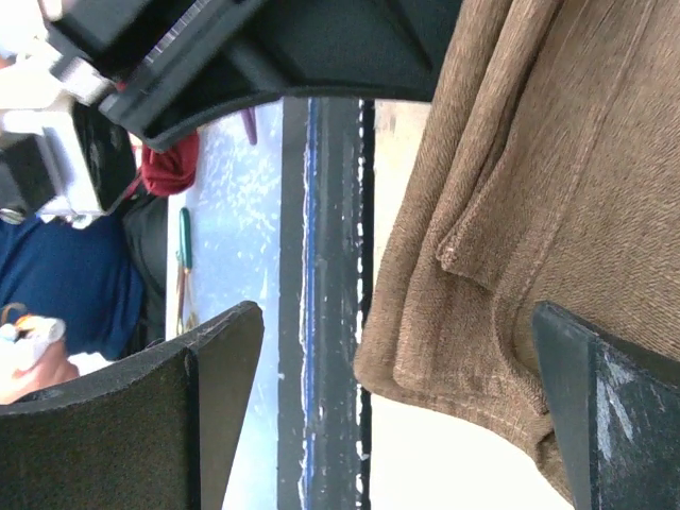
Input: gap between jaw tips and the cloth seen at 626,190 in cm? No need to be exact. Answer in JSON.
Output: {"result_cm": 8}
